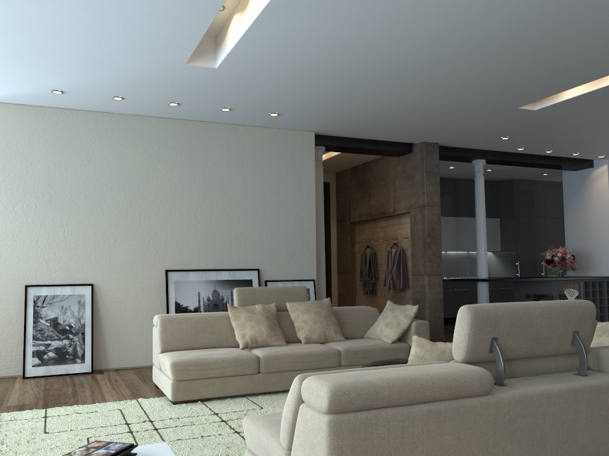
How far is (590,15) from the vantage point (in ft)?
14.2

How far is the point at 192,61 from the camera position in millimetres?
5285

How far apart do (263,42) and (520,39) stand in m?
2.13

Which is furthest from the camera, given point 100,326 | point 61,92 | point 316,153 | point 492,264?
point 492,264

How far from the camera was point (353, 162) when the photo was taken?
33.3ft

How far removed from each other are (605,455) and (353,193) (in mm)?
8196

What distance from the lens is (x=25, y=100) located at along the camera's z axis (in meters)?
6.27

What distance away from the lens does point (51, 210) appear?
6464mm

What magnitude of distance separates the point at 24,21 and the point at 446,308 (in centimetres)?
902

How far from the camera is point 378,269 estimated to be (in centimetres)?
989

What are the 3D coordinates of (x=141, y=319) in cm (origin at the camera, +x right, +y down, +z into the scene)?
(-192, 107, 676)

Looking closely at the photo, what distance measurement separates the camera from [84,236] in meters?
6.58

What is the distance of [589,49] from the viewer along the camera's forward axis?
5.01 metres

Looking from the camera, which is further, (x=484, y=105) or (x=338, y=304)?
(x=338, y=304)

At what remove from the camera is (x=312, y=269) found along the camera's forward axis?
7.69 meters

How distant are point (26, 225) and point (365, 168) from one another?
18.7ft

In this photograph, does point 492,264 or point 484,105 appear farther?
point 492,264

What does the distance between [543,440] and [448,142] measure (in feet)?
22.0

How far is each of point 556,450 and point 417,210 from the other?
21.0 feet

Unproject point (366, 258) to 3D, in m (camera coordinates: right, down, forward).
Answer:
(1.10, 0.55, 10.18)

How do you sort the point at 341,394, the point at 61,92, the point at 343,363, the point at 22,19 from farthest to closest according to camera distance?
the point at 61,92 > the point at 343,363 > the point at 22,19 > the point at 341,394

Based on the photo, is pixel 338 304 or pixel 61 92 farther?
pixel 338 304

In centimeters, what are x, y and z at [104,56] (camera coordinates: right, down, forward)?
(-175, -150, 503)
